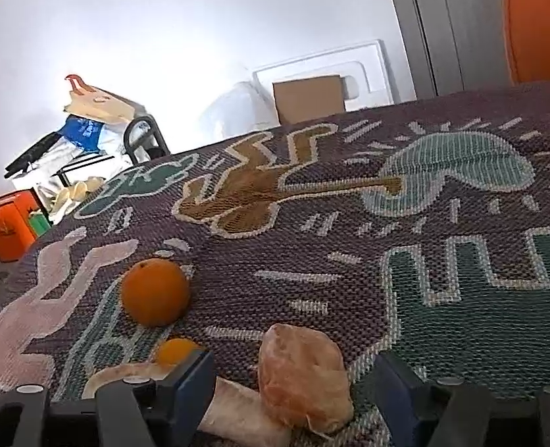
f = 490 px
Looking at this photo, what's the depth of the point at 233,356 in centimeters? No need to be exact.

24

Give the depth of the point at 312,240 relative to the camera. Measure in centimeters. No need to be exact.

30

does the point at 475,184 sit further than 10 centimeters away from the lens

yep

